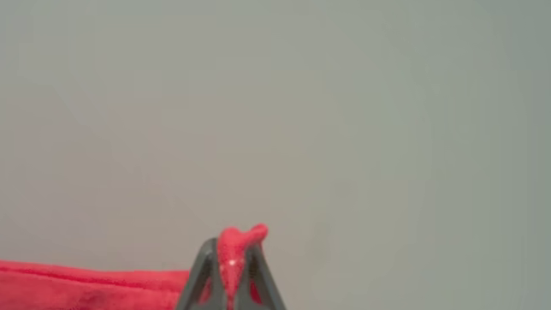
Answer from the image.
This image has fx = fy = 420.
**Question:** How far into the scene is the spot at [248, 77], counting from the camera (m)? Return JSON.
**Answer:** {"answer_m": 0.223}

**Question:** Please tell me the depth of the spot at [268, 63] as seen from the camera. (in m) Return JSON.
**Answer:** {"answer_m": 0.213}

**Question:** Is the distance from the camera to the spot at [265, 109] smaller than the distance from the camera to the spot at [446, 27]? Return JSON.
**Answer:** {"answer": false}

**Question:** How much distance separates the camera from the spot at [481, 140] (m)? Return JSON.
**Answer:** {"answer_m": 0.209}

